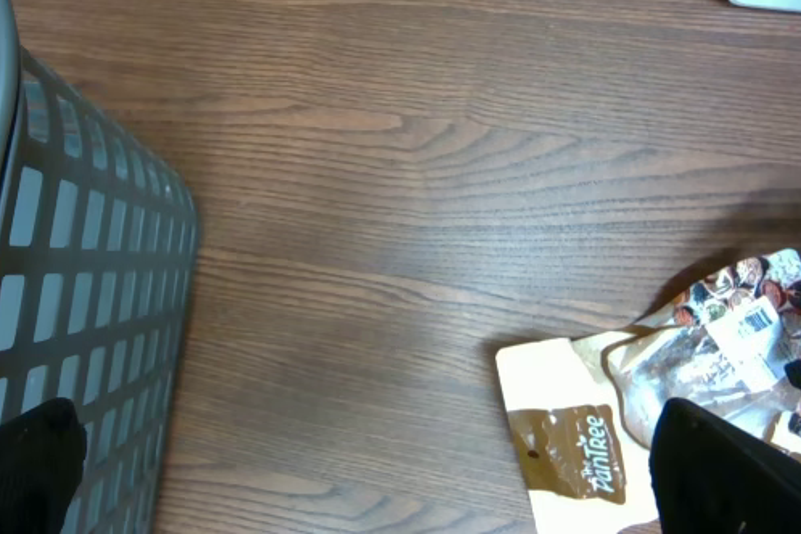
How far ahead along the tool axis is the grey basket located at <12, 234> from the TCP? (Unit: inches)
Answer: Still 3.1 inches.
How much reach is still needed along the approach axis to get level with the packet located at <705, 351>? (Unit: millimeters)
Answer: Estimated 202 millimeters.
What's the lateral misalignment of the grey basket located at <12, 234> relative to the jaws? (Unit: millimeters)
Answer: Roughly 105 millimeters left for the grey basket located at <12, 234>.
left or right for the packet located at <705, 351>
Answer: It's right for the packet located at <705, 351>.
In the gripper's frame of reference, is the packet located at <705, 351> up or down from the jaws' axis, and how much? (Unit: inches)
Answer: The up/down offset of the packet located at <705, 351> from the tool axis, in the gripper's frame, is 5.4 inches down.
